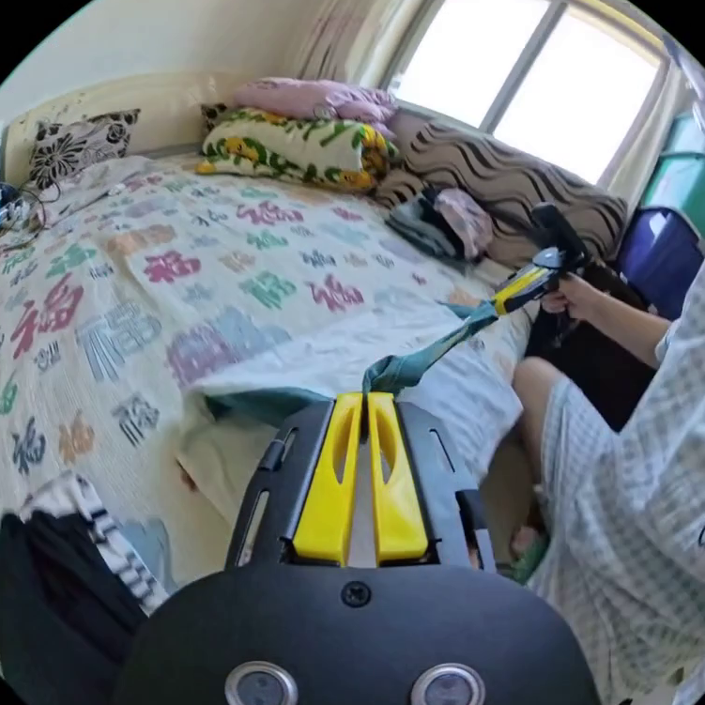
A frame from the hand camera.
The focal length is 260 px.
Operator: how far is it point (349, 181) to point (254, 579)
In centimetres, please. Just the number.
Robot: 139.7
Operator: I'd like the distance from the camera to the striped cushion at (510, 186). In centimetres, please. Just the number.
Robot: 90.7
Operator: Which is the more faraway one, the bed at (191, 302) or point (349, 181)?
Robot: point (349, 181)
